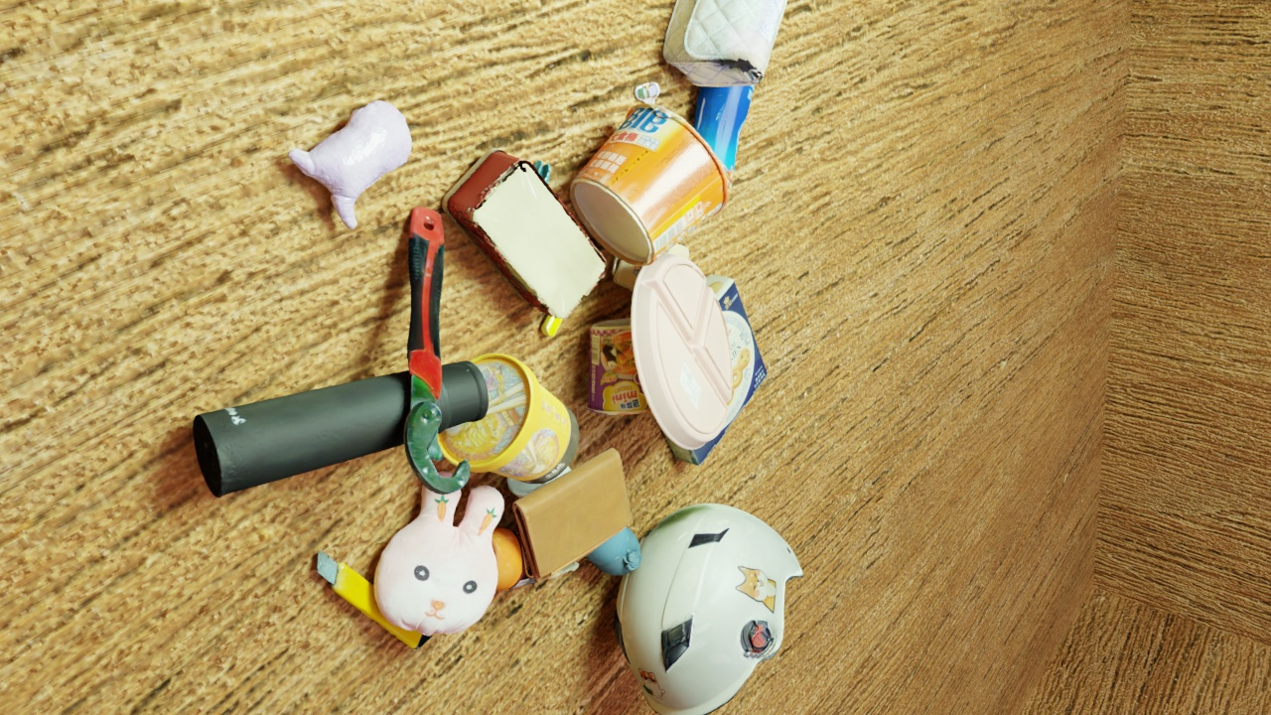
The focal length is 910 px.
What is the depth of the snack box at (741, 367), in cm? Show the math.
Opposite edges: (733, 279), (687, 463)
Physical size parallel to the image plane ≈ 24.9 cm
Apparent size = √((733 - 687)² + (463 - 279)²) = 190 px
Depth = focal length · physical size / apparent size = 910 · 24.9 / 190 = 119.3 cm
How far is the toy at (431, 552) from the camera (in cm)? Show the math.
Opposite edges: (428, 490), (429, 637)
Physical size parallel to the image plane ≈ 14.8 cm
Apparent size = √((429 - 428)² + (637 - 490)²) = 147 px
Depth = focal length · physical size / apparent size = 910 · 14.8 / 147 = 91.6 cm
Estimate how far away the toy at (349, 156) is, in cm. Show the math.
Opposite edges: (319, 183), (402, 114)
Physical size parallel to the image plane ≈ 9.2 cm
Apparent size = √((402 - 319)² + (183 - 114)²) = 108 px
Depth = focal length · physical size / apparent size = 910 · 9.2 / 108 = 77.5 cm
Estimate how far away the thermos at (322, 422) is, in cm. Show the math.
Opposite edges: (197, 461), (484, 381)
Physical size parallel to the image plane ≈ 26.2 cm
Apparent size = √((484 - 197)² + (461 - 381)²) = 298 px
Depth = focal length · physical size / apparent size = 910 · 26.2 / 298 = 80.0 cm
